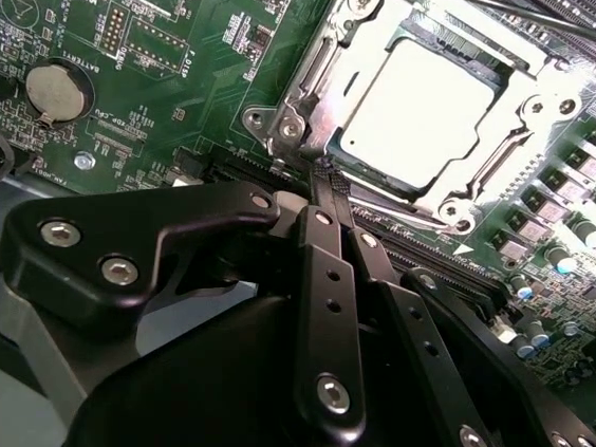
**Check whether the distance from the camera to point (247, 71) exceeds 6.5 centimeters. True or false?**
true

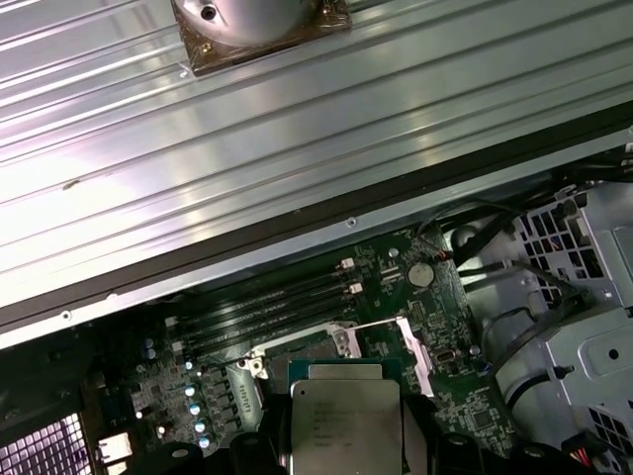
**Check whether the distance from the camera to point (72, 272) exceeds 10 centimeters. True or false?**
true

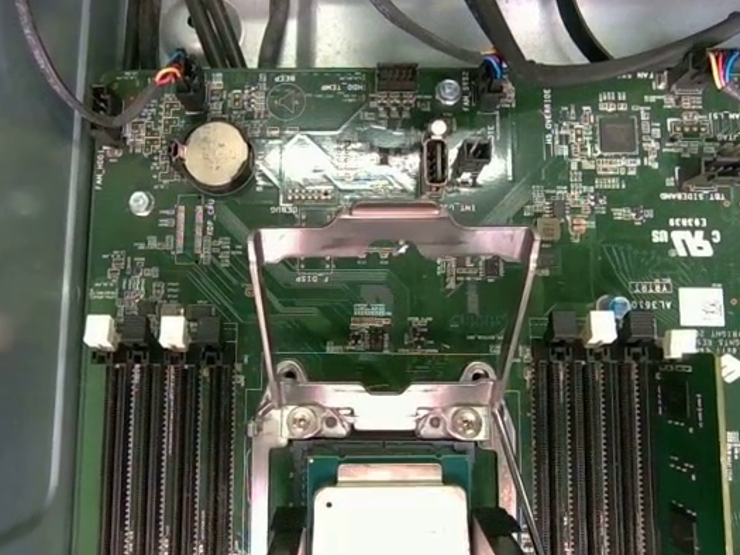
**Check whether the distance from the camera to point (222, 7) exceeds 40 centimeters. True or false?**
false

